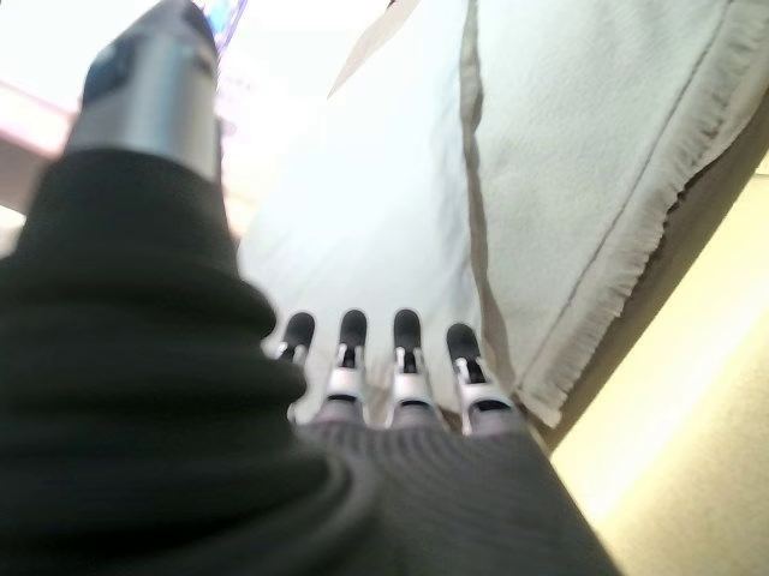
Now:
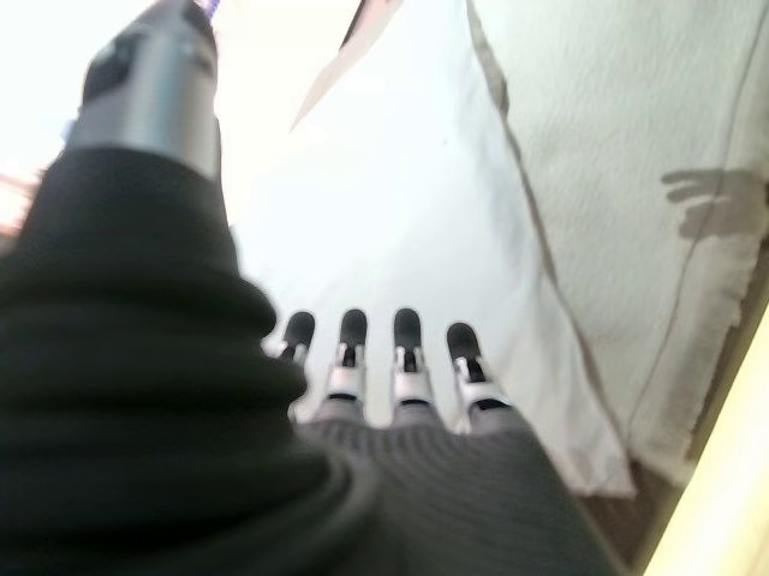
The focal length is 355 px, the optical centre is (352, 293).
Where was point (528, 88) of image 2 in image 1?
[496, 105]
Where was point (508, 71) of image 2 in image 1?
[487, 87]
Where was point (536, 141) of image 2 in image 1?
[494, 153]
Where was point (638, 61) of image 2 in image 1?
[586, 91]
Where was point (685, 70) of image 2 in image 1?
[624, 102]
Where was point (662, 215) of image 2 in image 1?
[577, 225]
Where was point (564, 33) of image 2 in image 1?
[533, 58]
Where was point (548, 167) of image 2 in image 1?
[499, 177]
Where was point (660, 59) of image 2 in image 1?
[605, 91]
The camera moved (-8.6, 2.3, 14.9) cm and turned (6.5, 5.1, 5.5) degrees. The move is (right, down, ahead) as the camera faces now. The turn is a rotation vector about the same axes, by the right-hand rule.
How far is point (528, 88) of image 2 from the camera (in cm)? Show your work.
Match in image 1: (496, 105)
Lens distortion: small
With the camera's turn undone = (496, 105) rotated by (-6.5, -5.1, -5.5) degrees = (439, 148)
Disparity in x = 439 - 528 = -89 px
Pixels from centre = 439 - 352 = 87 px
Depth = (focal length × move right - pixels from centre × move ahead) / disparity = (355 × (-8.6) - 87 × 14.9) / (-89) = (-3053 - 1296.3) / (-89) = -4349.3 / (-89) = 48.9 cm
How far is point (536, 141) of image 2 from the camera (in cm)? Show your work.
Match in image 1: (494, 153)
Lens distortion: small
With the camera's turn undone = (494, 153) rotated by (-6.5, -5.1, -5.5) degrees = (443, 190)
Disparity in x = 443 - 536 = -93 px
Pixels from centre = 443 - 352 = 91 px
Depth = (focal length × move right - pixels from centre × move ahead) / disparity = (355 × (-8.6) - 91 × 14.9) / (-93) = (-3053 - 1355.9) / (-93) = -4408.9 / (-93) = 47.4 cm
